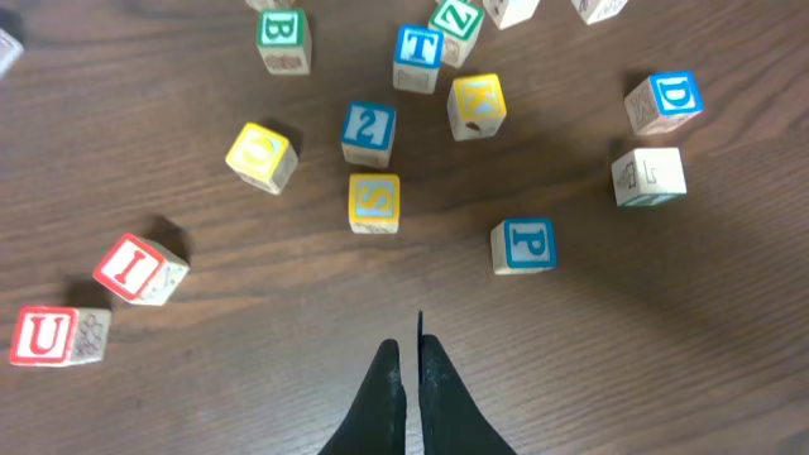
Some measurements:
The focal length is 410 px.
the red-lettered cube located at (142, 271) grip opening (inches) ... 1.6
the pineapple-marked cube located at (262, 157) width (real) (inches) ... 1.6
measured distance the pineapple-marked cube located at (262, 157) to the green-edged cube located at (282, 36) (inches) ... 3.3
